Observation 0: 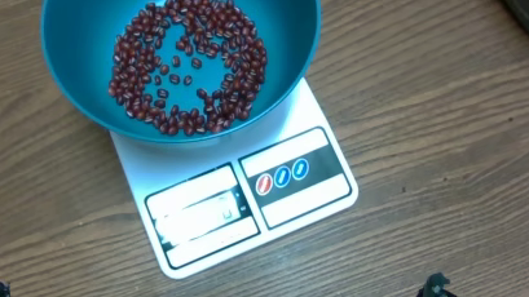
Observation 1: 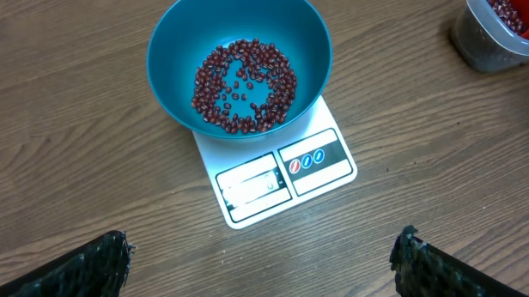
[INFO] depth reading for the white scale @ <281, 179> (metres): 0.300
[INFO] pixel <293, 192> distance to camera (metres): 0.298
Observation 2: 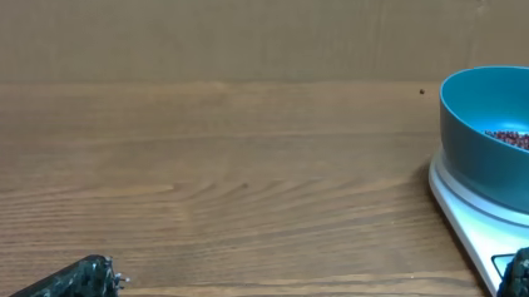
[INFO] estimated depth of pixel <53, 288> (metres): 0.081
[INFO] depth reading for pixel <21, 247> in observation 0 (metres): 0.294
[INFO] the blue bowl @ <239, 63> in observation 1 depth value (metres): 0.316
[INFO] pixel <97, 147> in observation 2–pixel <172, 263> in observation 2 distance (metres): 0.205
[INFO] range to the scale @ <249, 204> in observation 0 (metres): 0.300
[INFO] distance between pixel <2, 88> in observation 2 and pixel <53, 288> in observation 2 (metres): 0.634
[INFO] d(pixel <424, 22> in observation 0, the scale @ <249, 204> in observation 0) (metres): 0.223
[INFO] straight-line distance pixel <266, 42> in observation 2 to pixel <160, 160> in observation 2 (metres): 0.243
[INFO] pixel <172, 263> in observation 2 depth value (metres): 0.322
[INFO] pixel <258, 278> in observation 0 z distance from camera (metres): 0.301
